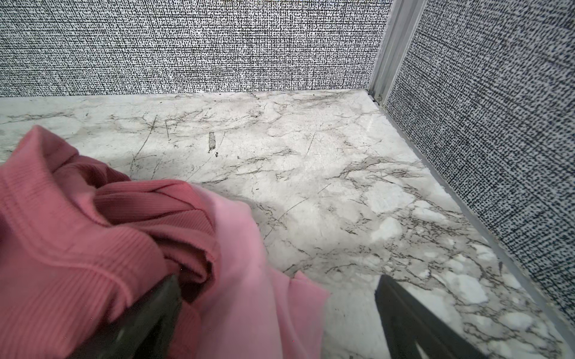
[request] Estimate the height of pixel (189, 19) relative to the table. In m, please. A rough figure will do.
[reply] 0.10 metres
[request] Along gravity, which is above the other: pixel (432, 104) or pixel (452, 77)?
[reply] Pixel (452, 77)
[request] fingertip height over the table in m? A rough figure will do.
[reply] 0.08 metres
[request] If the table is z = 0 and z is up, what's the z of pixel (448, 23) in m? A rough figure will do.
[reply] 0.12 metres
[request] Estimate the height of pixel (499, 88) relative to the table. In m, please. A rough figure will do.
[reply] 0.08 metres
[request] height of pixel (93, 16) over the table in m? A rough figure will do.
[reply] 0.10 metres
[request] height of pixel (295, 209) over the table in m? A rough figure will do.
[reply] 0.00 metres
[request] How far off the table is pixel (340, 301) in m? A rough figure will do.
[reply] 0.00 metres
